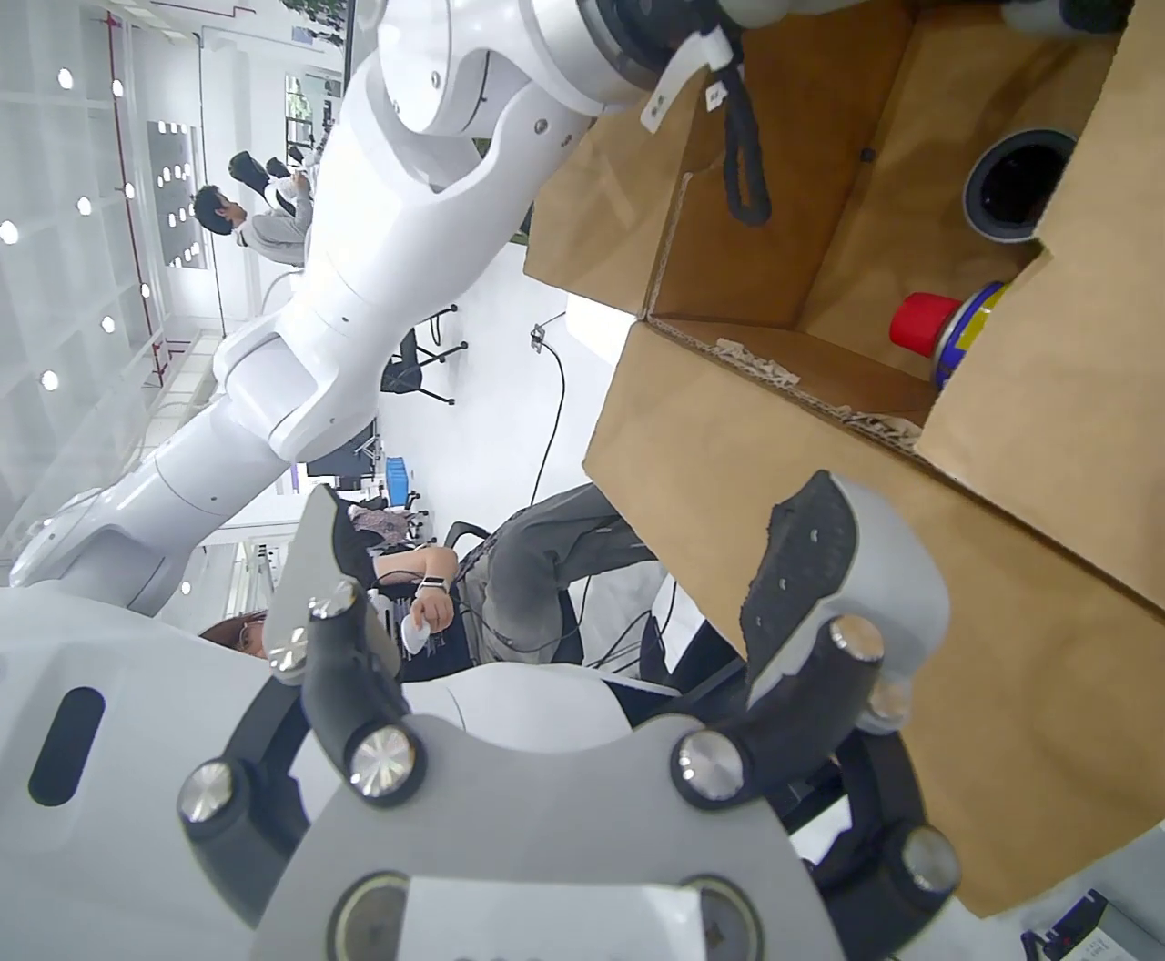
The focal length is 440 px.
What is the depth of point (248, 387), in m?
0.30
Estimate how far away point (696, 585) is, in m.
0.24
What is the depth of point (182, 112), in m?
4.49
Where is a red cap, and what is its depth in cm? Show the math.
Pixel: (916, 328)
Opposite edges: (905, 347), (936, 295)
Size in pixels = sqrt((936 - 905)^2 + (347 - 295)^2) = 61 px
Real size ≈ 3.2 cm
Depth = focal length * real size / size in pixels = 440 * 3.2 / 61 = 23.1 cm
